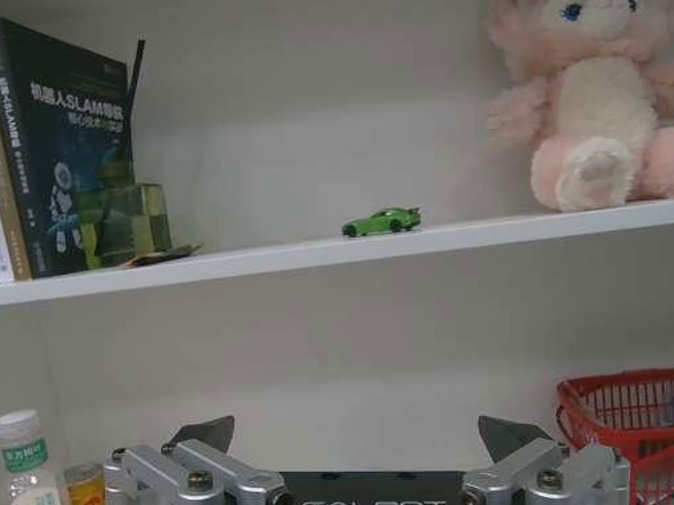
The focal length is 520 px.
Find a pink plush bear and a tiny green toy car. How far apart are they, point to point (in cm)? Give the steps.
Pink plush bear: at (581, 40), depth ≈ 52.5 cm
Tiny green toy car: at (391, 219), depth ≈ 51.6 cm
Difference in the image plane ≈ 26.8 cm
Depth difference = 52.5 - 51.6 = 0.9 cm
Distance = √(difference in the image plane² + depth difference²) = √(26.8² + 0.9²) = 26.8 cm
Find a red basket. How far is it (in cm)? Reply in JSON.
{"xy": [618, 411], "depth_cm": 69.4}
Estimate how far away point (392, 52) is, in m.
0.653
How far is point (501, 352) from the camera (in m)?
0.708
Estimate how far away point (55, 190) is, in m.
0.562
